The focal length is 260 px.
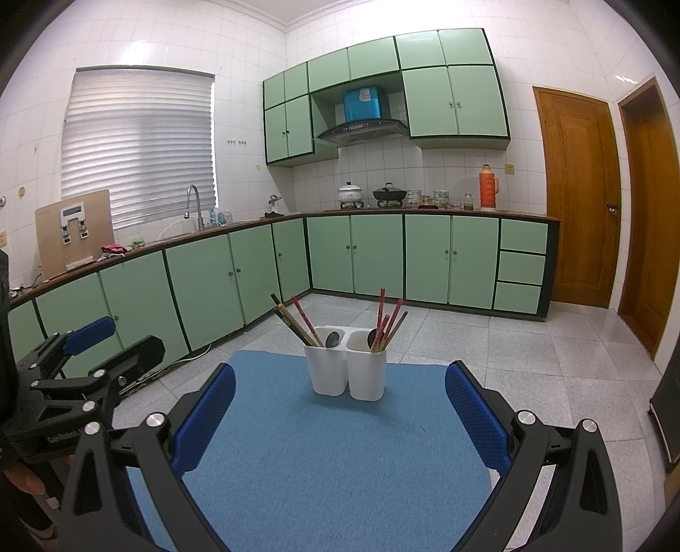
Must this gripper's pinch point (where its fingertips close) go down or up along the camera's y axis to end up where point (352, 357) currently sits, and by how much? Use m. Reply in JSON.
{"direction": "down", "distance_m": 0.079}

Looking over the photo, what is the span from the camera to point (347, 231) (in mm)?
2181

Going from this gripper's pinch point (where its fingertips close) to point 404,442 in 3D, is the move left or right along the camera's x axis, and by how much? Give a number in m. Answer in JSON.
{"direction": "right", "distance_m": 0.103}

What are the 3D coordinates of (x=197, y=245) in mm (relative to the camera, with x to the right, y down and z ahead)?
(-891, -273, 1440)

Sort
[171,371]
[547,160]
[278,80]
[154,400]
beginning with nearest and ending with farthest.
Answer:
[154,400] < [171,371] < [547,160] < [278,80]

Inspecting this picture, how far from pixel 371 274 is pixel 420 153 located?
1.257 meters

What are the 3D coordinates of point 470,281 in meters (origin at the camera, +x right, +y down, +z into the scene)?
(0.971, -0.060, 1.780)

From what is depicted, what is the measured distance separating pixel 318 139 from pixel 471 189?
4.923 ft

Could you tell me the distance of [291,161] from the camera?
2.487m

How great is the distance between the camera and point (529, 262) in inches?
58.70

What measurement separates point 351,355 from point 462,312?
1.741 metres

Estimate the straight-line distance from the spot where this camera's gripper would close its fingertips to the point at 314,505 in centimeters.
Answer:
28.8

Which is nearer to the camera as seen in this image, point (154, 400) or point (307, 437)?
point (307, 437)

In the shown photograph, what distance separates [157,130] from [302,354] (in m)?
2.070

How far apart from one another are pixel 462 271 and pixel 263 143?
2.328 metres

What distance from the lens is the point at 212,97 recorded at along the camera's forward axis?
1.728 metres

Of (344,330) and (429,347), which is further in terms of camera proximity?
(429,347)

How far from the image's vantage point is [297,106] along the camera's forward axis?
2.078 m

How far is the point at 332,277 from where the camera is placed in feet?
7.946

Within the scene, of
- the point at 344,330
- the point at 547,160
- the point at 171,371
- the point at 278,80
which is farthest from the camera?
the point at 278,80

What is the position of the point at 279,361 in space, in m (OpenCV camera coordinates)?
(-0.149, 0.177, 0.613)

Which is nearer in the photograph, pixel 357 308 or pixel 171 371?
pixel 171 371

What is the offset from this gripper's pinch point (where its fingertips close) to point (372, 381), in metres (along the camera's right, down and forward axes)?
(0.057, 0.128, 0.313)

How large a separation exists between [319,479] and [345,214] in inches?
80.33

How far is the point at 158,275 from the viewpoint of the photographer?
4.059ft

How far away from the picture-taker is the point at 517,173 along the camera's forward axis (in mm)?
1732

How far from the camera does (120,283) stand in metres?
1.025
